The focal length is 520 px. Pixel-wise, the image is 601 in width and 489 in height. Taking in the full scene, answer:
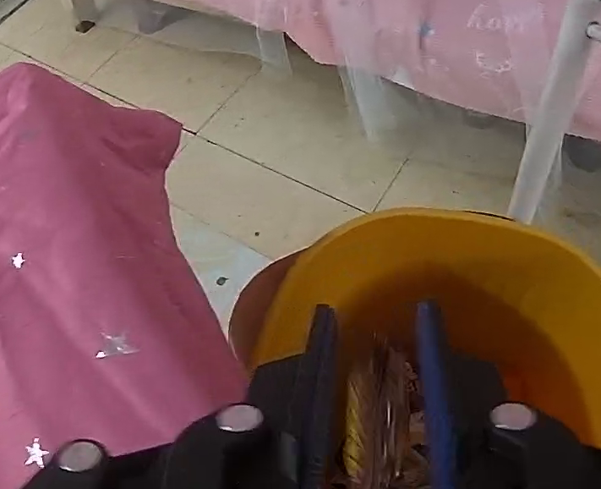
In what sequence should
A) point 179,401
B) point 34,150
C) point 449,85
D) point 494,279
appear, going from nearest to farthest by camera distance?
point 179,401 → point 34,150 → point 494,279 → point 449,85

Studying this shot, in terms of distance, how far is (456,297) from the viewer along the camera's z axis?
1.239 feet

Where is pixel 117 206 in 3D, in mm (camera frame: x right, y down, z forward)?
(-89, -17, 242)

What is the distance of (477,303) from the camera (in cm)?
37.7

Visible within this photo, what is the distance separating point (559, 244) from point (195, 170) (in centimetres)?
103.0

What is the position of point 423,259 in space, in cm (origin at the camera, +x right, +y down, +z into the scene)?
(8.3, 1.1, 34.8)

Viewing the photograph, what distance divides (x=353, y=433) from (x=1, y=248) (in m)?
0.315

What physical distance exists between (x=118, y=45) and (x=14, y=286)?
5.095 ft

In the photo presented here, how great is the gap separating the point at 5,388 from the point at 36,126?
0.139 m

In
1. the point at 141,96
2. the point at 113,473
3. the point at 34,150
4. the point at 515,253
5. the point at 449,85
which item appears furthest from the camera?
the point at 141,96

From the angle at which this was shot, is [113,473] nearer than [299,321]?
Yes

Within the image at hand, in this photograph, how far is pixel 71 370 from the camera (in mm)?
177

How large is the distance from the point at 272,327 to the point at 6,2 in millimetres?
2189

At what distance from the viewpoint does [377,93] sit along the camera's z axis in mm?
1028

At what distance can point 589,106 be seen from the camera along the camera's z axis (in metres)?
0.742

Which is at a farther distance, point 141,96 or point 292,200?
point 141,96

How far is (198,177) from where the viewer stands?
1.202 meters

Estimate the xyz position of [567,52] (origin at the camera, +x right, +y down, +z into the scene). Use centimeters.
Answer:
(22.3, -16.0, 37.3)

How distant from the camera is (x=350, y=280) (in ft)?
1.163

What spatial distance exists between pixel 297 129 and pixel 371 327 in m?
0.892

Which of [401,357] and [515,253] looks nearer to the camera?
[515,253]

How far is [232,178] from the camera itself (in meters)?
1.189

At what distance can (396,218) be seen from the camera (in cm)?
31.9
